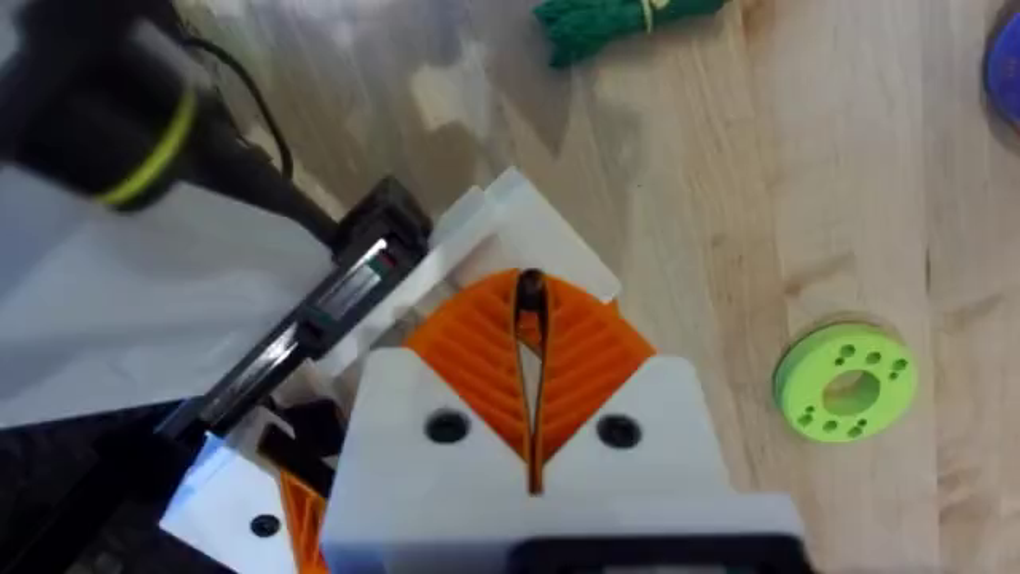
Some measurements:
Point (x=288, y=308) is 191 mm above the table.
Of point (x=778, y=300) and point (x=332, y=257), point (x=778, y=300) is lower.
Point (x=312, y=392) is 0 mm above the table.
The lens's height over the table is 342 mm.
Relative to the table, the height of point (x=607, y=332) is 220 mm.
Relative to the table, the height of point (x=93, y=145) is 265 mm.
